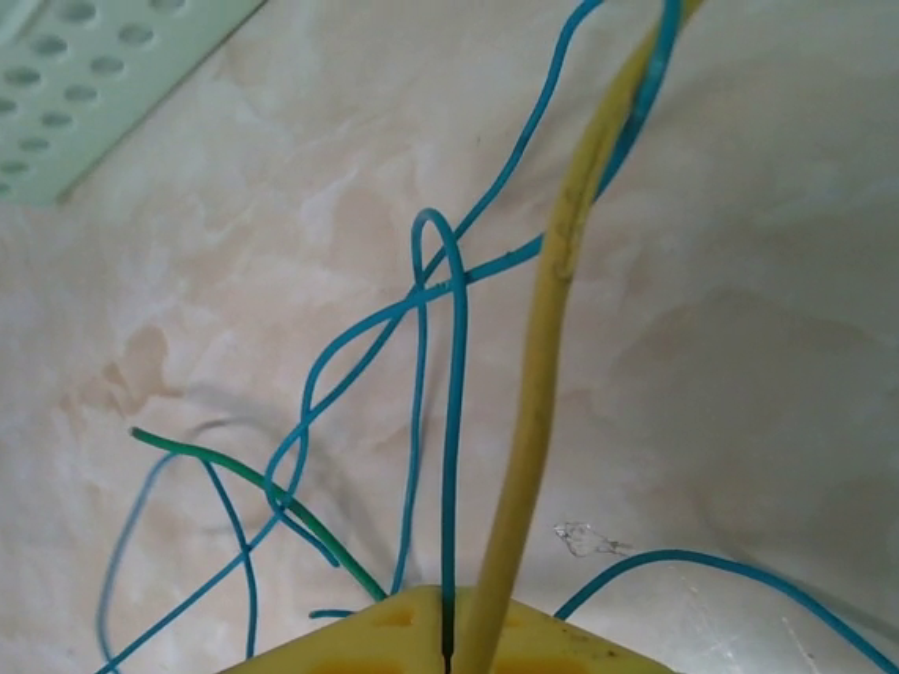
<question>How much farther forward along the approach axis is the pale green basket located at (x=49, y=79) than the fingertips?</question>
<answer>11.5 centimeters in the pointing direction.</answer>
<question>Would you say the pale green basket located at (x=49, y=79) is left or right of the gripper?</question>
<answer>My answer: left.</answer>
